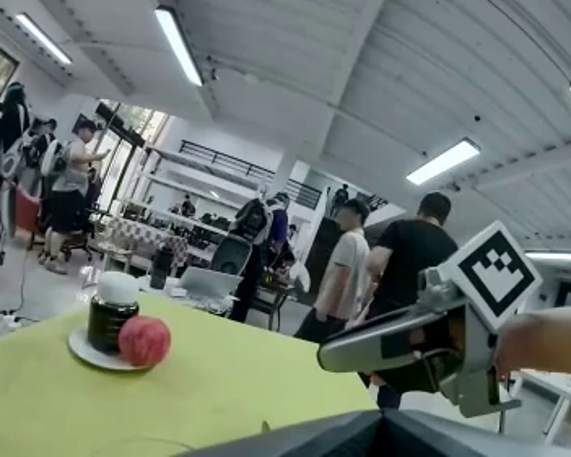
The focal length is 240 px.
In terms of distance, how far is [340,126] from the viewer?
300.0 centimetres

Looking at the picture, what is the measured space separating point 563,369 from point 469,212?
12.532 ft

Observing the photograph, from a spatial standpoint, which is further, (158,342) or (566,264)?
(566,264)

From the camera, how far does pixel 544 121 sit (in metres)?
1.233

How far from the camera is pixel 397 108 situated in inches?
86.43

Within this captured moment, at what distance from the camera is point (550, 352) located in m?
0.107

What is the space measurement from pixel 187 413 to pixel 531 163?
2.793 m

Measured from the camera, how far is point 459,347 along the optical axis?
5.47 inches

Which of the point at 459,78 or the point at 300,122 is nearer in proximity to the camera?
the point at 459,78

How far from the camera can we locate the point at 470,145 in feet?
5.200

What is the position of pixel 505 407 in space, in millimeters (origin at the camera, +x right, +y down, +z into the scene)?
(167, 140, 106)

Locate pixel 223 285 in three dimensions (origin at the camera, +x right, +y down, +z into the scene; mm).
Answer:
(-303, 261, 1211)

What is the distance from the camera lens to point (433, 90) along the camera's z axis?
1.764m

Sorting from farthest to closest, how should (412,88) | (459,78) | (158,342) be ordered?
(412,88) > (459,78) > (158,342)

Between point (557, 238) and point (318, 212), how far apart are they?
399.4 cm

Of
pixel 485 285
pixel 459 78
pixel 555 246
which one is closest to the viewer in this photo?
pixel 485 285

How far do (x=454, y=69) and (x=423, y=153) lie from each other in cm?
124.6

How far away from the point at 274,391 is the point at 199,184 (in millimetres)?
4343

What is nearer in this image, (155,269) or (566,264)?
(155,269)

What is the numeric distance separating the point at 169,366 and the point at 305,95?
274.2 cm

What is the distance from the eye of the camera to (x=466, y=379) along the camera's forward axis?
12.6cm

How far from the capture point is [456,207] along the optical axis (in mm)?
3097

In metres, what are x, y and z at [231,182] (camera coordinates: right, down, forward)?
(-0.858, -0.726, 4.207)
